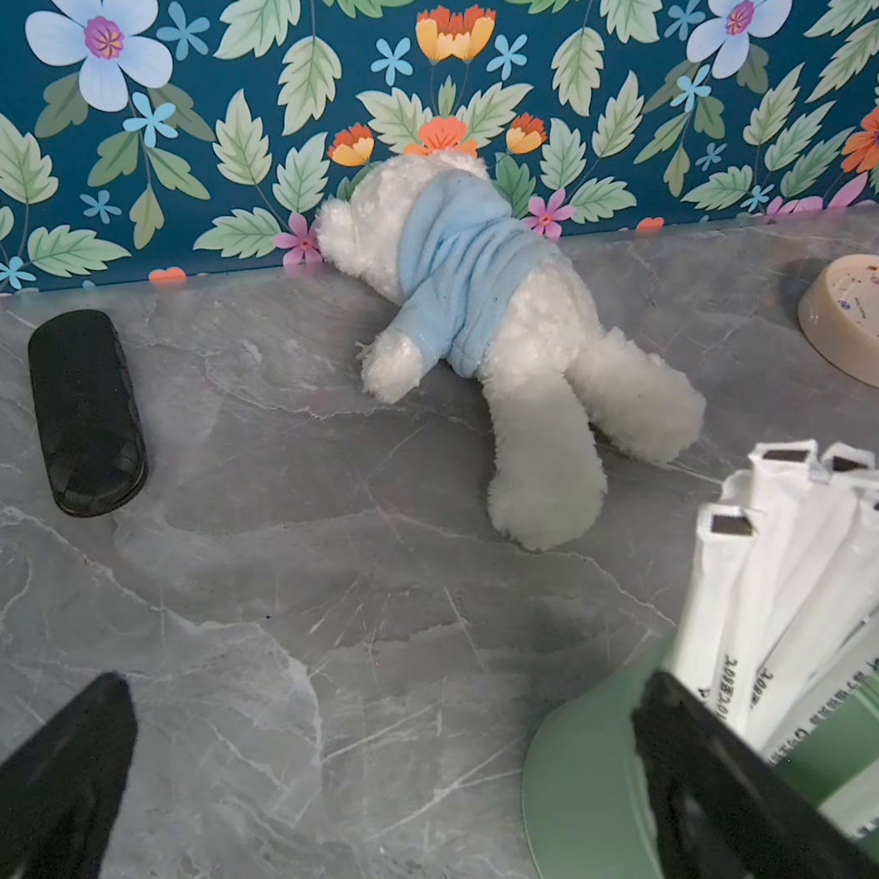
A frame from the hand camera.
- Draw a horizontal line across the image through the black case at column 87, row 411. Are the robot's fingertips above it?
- no
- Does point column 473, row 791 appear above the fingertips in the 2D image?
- no
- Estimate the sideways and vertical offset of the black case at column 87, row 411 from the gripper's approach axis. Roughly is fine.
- 206 mm left / 96 mm down
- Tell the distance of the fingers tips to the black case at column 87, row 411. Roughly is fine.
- 348 mm
